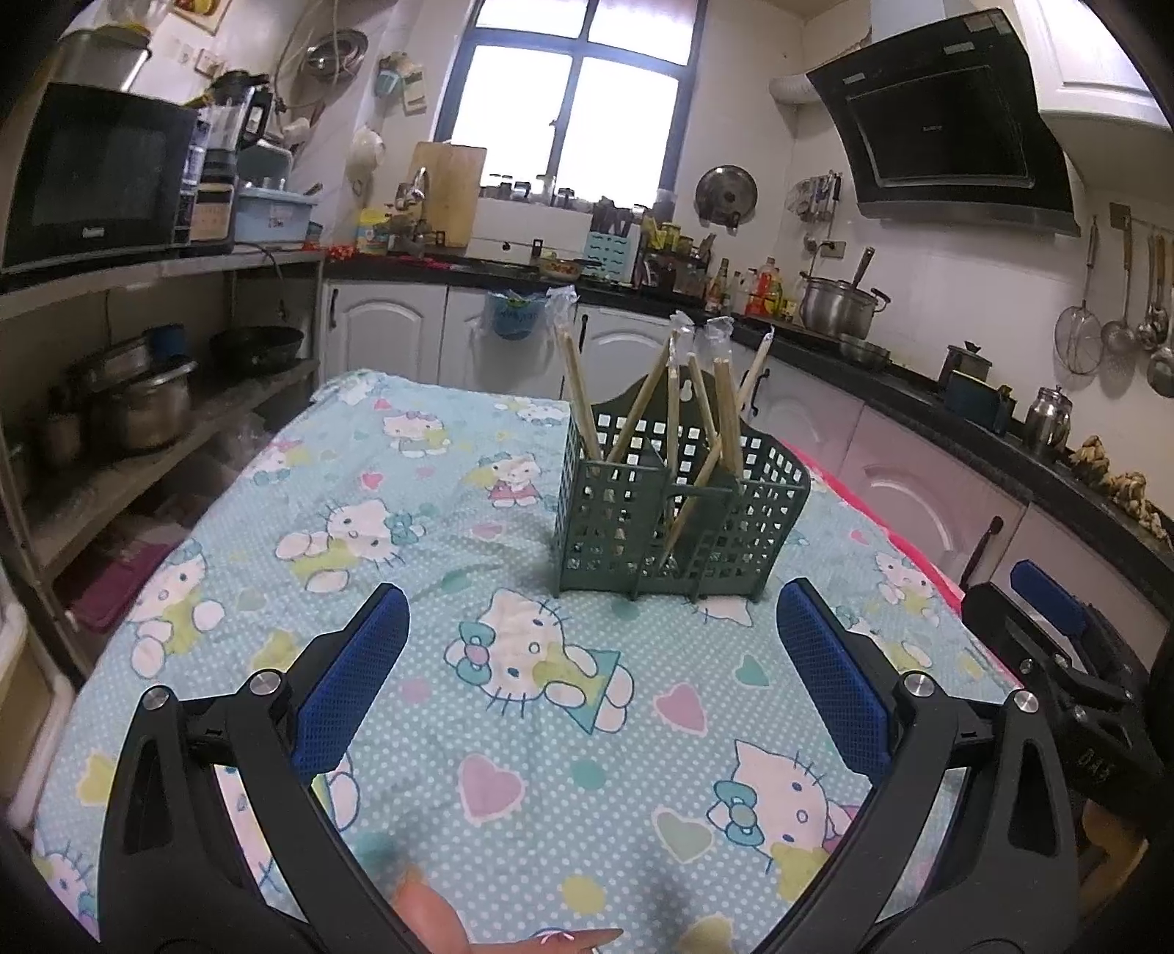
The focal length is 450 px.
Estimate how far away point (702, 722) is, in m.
0.228
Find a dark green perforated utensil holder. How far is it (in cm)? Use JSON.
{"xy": [617, 511], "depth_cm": 29.8}
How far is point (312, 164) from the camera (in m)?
1.165
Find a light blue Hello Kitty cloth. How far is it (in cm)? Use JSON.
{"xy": [572, 759], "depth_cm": 19.5}
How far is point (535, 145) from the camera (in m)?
1.655
